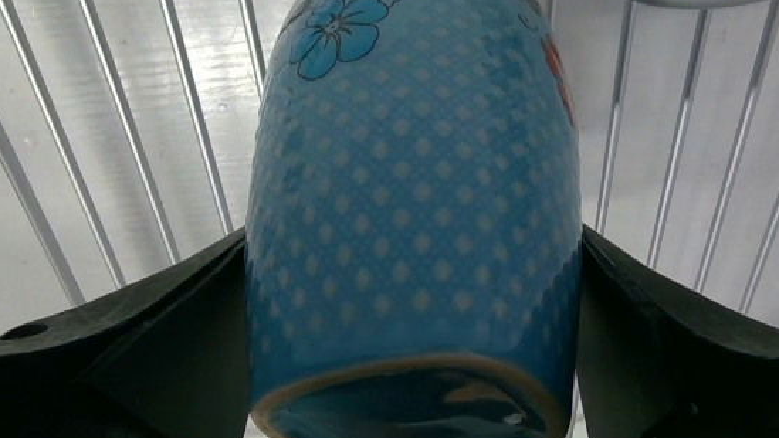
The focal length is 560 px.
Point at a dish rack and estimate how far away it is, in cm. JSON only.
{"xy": [731, 121], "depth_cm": 24.4}
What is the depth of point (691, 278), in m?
0.29
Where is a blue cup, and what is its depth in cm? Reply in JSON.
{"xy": [416, 217], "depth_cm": 9.0}
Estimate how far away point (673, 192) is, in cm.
26.1
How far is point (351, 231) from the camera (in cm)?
9.0
